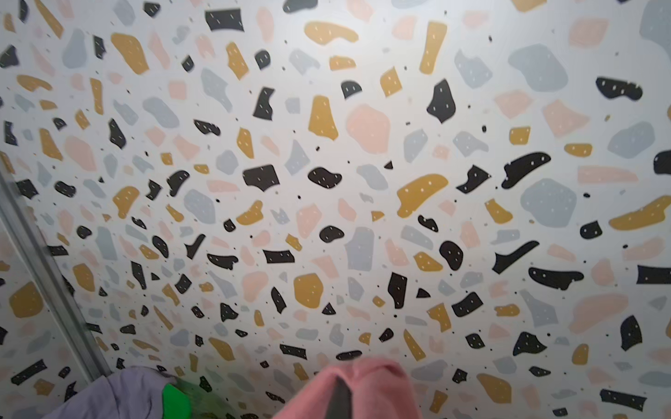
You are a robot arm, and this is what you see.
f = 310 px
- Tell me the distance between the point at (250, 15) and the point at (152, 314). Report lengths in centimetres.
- 56.4 centimetres
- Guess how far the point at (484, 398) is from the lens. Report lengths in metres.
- Approximately 0.472 metres.
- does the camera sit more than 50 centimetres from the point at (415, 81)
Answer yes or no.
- no
